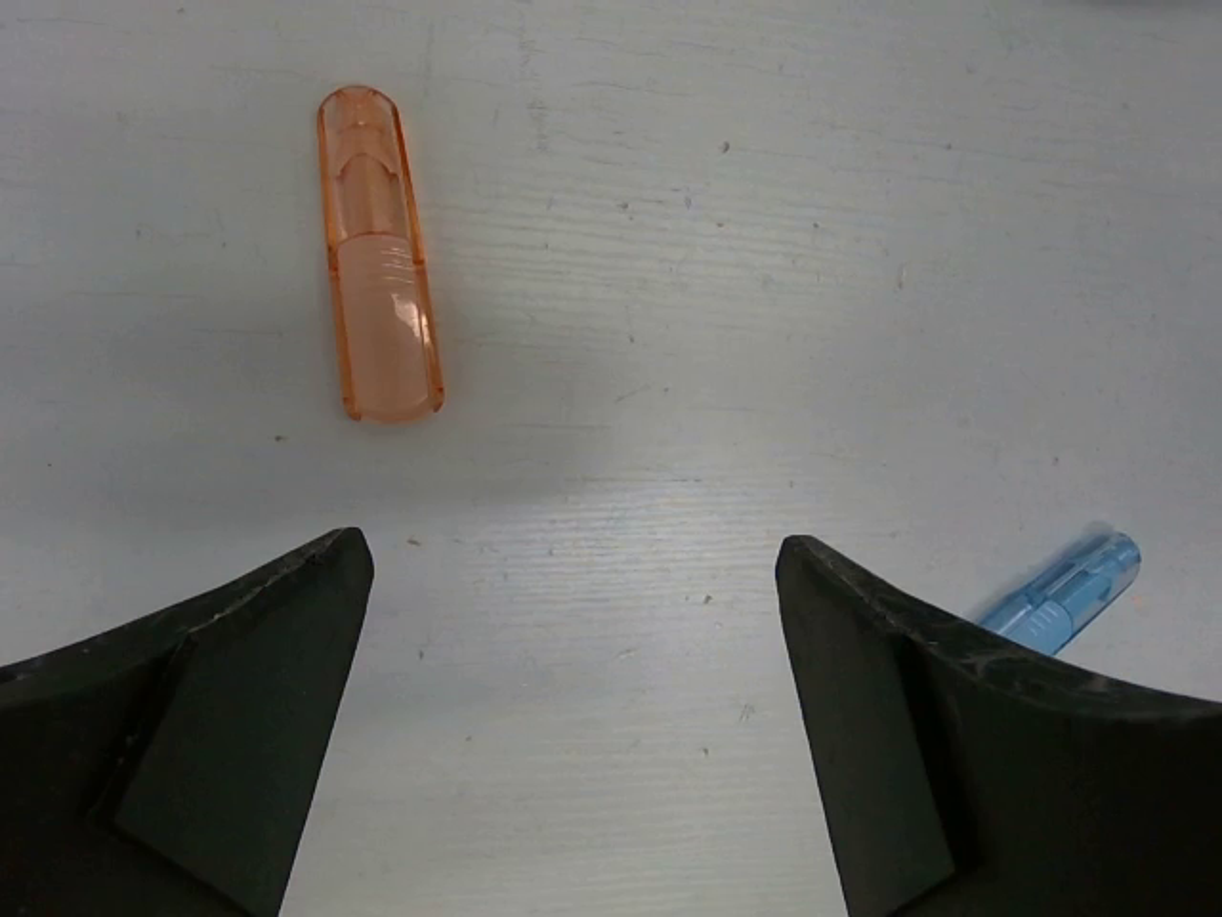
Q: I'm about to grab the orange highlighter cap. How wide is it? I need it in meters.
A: 0.023
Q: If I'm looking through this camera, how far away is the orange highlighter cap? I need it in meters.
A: 0.191
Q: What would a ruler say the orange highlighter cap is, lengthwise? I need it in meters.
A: 0.085
